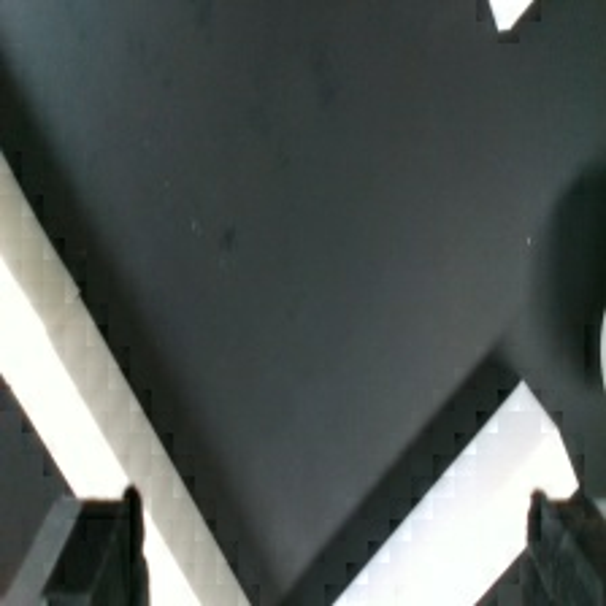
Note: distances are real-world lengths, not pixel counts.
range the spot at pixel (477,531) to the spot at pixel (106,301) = 180 millimeters.
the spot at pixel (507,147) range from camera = 194 millimeters.
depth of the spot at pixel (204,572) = 203 millimeters.
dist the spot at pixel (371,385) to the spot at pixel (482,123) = 85 millimeters.
